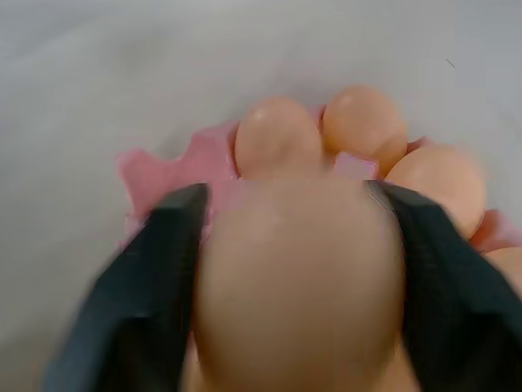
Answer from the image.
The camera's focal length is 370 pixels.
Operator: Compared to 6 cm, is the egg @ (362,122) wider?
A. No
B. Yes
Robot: A.
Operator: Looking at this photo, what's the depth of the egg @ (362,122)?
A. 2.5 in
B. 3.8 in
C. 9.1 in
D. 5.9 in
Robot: D.
